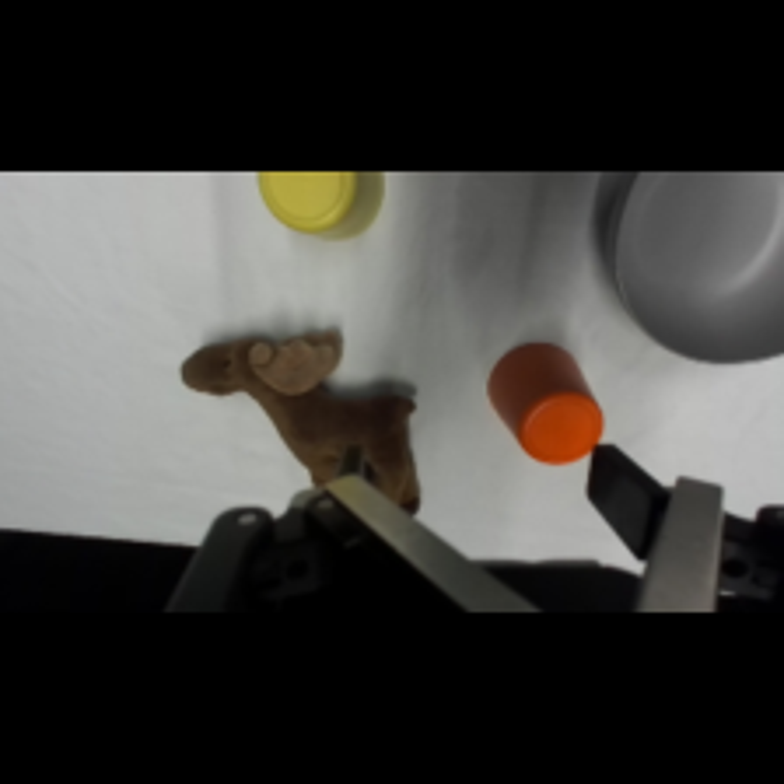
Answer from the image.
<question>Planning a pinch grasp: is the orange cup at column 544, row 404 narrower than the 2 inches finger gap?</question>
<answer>no</answer>
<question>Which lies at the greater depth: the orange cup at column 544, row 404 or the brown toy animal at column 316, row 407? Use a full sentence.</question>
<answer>Seen from the camera, of the orange cup at column 544, row 404 and the brown toy animal at column 316, row 407 the further one is the brown toy animal.</answer>
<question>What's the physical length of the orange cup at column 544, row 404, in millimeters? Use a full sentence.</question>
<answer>The longest visible dimension of the orange cup at column 544, row 404 is 93 millimeters.</answer>
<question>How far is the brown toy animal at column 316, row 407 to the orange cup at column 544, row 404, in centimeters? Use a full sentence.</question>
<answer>The actual distance between the brown toy animal at column 316, row 407 and the orange cup at column 544, row 404 is close to 17.1 centimeters.</answer>
